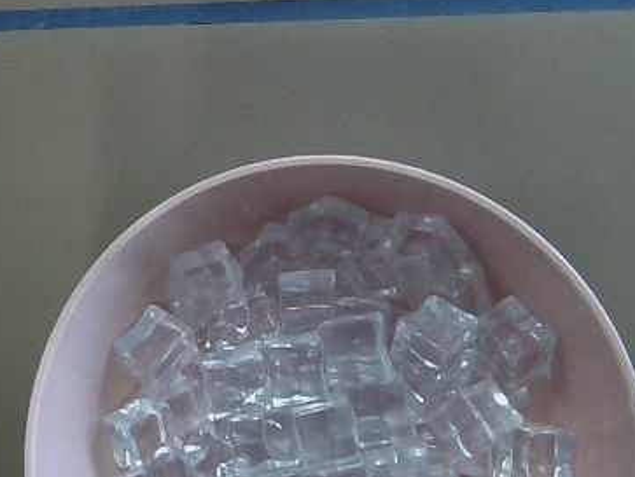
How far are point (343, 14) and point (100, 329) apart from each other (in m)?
0.184

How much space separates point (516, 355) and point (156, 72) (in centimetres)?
20.3

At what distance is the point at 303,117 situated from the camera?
37.3 centimetres

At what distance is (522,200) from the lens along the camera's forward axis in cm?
36.8

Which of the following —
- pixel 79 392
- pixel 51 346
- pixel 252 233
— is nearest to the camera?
pixel 51 346

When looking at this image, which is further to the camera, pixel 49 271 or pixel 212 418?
pixel 49 271

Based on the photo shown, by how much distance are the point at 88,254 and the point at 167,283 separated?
0.235ft

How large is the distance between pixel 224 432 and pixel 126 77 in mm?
174

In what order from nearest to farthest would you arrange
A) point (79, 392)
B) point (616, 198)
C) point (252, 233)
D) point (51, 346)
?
point (51, 346) → point (79, 392) → point (252, 233) → point (616, 198)

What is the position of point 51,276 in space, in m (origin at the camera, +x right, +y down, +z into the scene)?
(-0.125, 0.018, 0.371)

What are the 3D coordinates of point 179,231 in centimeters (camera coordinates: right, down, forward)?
(-5.1, -0.3, 29.5)

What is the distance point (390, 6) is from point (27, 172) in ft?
0.615

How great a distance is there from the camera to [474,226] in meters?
0.289

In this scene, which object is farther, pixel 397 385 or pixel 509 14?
pixel 509 14

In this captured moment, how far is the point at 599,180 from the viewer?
36.8 centimetres

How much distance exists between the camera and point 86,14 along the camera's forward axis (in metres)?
0.378

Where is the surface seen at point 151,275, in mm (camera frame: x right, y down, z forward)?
(-64, 14, 309)

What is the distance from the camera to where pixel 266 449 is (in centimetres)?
30.7

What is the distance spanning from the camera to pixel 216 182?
27.4cm

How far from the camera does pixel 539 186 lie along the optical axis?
14.51 inches

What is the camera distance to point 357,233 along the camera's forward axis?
31.5 centimetres

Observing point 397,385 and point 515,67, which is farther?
point 515,67

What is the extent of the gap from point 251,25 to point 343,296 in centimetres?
14.1
